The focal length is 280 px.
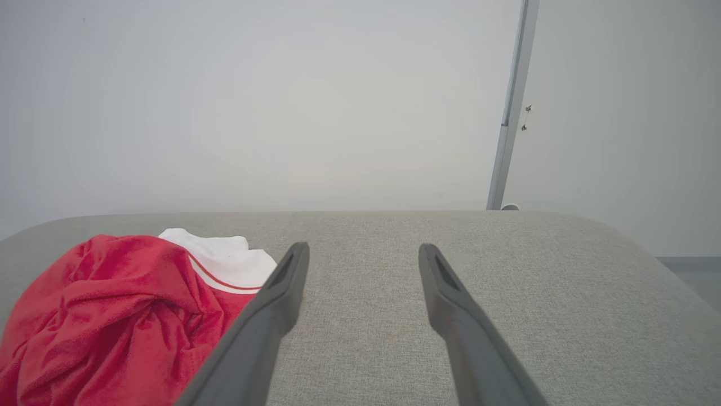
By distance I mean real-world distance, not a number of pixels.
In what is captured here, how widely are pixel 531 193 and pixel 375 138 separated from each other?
0.401m

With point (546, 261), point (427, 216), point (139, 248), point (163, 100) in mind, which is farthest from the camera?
point (163, 100)

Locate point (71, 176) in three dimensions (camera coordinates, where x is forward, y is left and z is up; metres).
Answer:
(0.633, 0.678, 0.062)

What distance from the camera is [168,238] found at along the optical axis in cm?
29.3

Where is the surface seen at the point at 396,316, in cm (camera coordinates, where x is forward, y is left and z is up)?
(26.3, -3.4, -10.6)

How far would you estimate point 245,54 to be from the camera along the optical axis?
1.663 feet

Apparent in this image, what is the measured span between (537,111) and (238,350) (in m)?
0.685

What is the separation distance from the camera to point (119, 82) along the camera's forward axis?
0.531 metres

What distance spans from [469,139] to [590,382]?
447 millimetres

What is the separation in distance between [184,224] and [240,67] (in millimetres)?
301

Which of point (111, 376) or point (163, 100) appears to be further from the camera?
point (163, 100)

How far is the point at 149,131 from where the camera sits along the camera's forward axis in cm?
57.5

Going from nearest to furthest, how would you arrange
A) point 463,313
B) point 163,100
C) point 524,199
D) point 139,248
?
1. point 463,313
2. point 139,248
3. point 163,100
4. point 524,199

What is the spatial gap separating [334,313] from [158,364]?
0.459ft

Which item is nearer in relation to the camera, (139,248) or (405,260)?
(139,248)

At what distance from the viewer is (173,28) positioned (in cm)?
48.8

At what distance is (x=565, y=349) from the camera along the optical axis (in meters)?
0.227

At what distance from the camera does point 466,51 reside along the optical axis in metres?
0.496

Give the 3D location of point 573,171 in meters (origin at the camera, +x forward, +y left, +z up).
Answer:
(0.632, -0.488, 0.071)

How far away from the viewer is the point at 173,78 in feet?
1.726

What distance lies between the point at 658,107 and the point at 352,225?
69.2cm

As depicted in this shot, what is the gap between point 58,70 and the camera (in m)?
0.521
